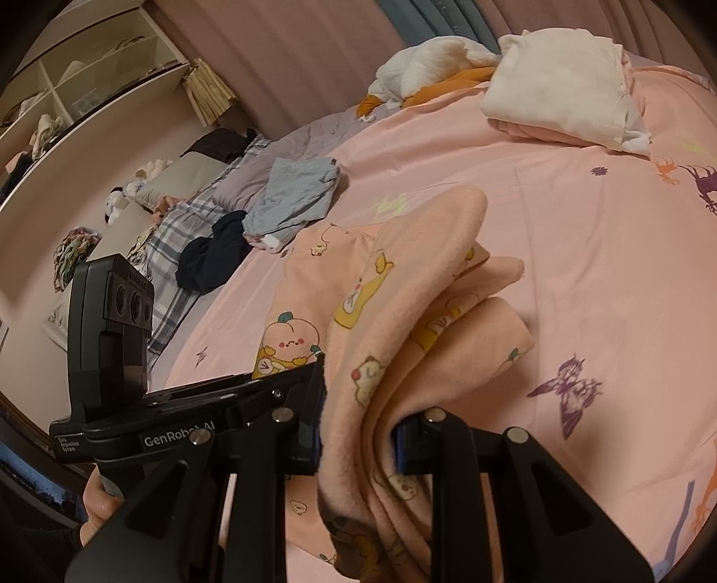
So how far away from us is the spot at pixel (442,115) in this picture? 44.4 cm
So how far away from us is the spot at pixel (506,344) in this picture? 10.3 cm
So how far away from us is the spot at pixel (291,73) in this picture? 102.7 cm
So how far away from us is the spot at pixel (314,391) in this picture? 9.3 cm
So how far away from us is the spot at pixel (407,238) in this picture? 10.4 cm
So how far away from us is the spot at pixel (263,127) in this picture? 134.3 cm
